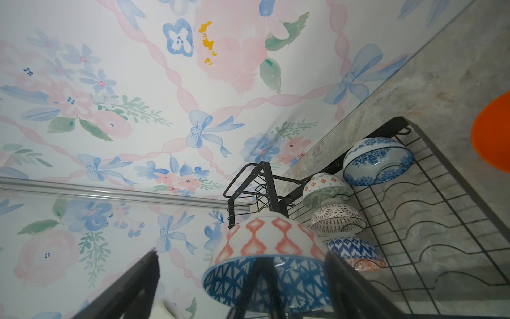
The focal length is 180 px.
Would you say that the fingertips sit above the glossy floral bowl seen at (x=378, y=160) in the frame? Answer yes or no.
no
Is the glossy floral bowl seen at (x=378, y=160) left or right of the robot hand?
right
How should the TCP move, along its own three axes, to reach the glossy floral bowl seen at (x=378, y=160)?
0.302 meters right, 0.087 meters down and 0.281 meters forward
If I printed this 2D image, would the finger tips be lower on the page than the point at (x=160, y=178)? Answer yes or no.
yes
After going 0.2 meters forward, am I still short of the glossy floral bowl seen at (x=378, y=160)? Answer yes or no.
yes
